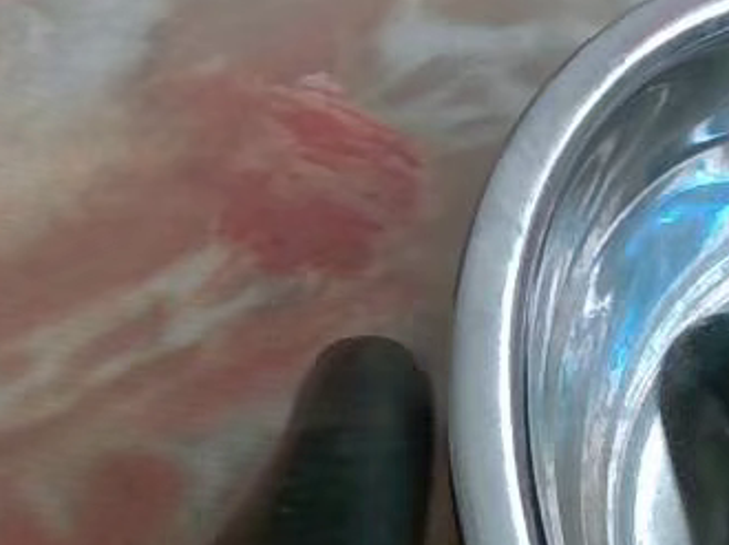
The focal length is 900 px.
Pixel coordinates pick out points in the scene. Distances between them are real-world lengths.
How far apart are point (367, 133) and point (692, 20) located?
0.065 meters

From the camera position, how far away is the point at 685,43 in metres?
0.109

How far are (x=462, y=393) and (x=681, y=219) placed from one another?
7.2cm

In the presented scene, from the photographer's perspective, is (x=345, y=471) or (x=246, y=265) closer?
(x=345, y=471)

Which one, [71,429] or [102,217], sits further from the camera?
[102,217]

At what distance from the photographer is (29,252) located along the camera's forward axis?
14.2 cm

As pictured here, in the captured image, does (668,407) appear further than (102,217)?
No

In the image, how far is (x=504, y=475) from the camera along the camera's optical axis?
71mm

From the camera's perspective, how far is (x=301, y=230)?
147mm

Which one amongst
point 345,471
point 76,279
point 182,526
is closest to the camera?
point 345,471

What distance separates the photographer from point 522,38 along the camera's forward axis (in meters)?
0.177

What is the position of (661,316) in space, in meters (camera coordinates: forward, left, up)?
(0.134, -0.046, -0.007)

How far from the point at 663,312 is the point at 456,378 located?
0.069 metres

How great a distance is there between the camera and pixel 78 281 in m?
0.139

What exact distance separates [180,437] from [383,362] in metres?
0.038

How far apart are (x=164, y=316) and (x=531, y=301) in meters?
0.067

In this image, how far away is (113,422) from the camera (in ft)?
0.414

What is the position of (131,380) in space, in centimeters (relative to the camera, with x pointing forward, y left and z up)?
(13.0, 3.2, -1.5)

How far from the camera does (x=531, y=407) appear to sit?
0.280 ft

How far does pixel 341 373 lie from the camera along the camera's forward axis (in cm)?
10.0

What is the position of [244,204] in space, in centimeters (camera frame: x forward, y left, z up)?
(14.9, 1.9, 1.1)

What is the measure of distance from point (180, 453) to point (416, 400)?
0.043m

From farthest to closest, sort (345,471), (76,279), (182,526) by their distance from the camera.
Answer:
(76,279) > (182,526) > (345,471)
